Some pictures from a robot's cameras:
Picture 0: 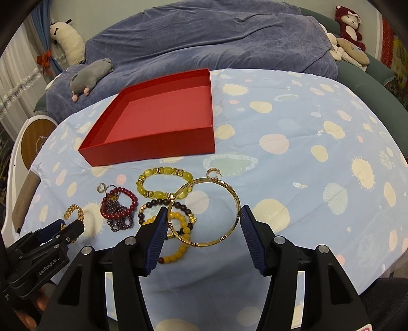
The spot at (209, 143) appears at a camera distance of 21.0 cm.
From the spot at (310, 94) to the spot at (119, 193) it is 46.8 cm.
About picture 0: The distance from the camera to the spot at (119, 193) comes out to 21.0 cm.
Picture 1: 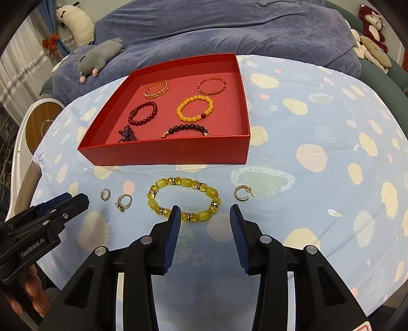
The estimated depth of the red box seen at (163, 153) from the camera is 17.4 cm.
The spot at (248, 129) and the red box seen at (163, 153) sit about 9.5 cm from each other.
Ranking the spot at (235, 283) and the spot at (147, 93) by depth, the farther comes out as the spot at (147, 93).
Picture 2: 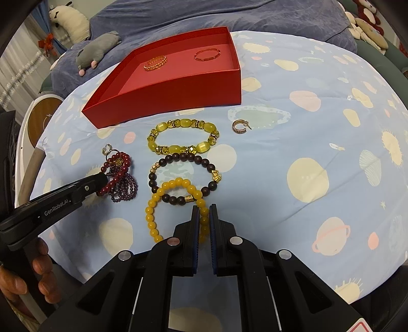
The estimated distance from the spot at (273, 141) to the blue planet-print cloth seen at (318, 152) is 5.2 cm.
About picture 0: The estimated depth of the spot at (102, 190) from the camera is 21.7 cm.
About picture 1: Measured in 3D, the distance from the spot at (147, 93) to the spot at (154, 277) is 34.2 cm.
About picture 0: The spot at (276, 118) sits 25.6 cm from the camera.
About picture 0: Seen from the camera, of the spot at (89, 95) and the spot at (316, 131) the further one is the spot at (89, 95).
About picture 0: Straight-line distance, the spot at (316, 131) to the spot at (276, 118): 7.9 cm.
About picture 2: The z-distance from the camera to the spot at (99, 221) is 15.1 cm.
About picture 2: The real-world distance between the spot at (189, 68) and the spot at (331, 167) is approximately 27.0 cm.
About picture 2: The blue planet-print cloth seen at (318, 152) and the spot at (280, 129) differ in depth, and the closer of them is the blue planet-print cloth seen at (318, 152).
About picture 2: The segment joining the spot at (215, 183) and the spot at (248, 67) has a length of 20.7 cm.
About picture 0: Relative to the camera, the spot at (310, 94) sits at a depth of 30.1 cm.
